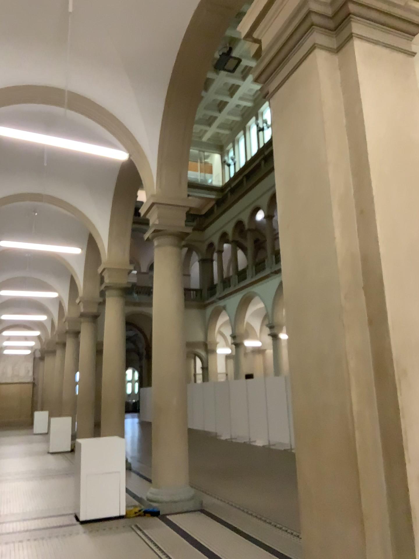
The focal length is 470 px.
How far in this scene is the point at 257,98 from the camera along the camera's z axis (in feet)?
13.1

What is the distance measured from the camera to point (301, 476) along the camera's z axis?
9.96ft

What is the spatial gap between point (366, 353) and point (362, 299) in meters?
0.33

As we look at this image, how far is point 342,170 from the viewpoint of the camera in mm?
3113

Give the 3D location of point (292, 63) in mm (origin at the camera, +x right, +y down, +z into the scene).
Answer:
(618, -1615, 3535)

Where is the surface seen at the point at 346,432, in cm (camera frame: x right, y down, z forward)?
(79, 90, 273)

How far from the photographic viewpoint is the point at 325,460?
2898 mm

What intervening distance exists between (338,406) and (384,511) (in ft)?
1.95

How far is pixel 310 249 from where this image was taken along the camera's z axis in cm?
318

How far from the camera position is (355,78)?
3162mm

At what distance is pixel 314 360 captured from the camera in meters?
3.07

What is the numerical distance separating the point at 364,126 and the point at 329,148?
257mm

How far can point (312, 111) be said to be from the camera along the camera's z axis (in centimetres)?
326

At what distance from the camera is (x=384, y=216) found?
2924mm

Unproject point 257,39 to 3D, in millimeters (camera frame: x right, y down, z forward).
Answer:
(397, -2006, 3949)

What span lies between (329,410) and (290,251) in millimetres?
1129
